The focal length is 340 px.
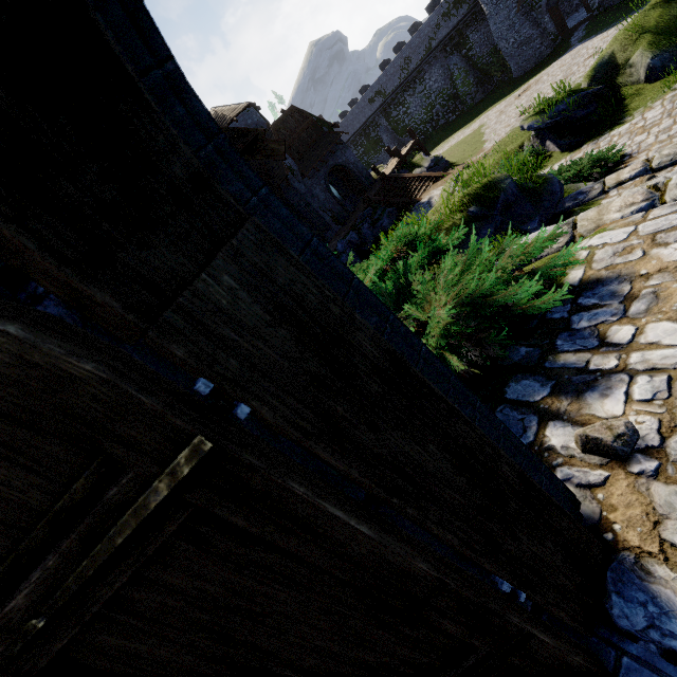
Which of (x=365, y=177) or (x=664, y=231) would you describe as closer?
(x=664, y=231)

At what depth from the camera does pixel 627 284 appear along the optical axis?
257 cm

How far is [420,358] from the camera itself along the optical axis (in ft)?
3.95

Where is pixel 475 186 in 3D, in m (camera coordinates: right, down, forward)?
(3.21, -3.56, 7.93)

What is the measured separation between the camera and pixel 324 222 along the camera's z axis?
29594 mm

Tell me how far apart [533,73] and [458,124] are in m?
8.86

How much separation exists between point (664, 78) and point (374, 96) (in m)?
44.5

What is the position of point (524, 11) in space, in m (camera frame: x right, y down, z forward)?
(17.15, -30.24, 31.27)

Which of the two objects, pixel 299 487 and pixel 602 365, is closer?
pixel 299 487

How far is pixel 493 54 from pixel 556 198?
4303cm

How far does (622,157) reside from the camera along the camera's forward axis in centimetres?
1012

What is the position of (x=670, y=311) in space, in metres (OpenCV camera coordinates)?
(2.15, -0.17, 2.19)

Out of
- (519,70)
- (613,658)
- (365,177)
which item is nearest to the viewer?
(613,658)

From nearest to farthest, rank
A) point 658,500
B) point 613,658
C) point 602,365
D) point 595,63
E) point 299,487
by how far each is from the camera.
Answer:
point 299,487 < point 613,658 < point 658,500 < point 602,365 < point 595,63

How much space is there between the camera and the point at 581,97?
12.5 meters

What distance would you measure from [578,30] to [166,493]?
1806 inches

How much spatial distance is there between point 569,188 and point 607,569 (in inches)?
437

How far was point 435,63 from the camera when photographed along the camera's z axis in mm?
40906

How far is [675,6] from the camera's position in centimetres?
1148

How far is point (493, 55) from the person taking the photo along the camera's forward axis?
37.4m

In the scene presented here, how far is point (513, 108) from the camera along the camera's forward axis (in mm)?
28688

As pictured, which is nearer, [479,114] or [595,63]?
[595,63]

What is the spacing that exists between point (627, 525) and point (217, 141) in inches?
87.9
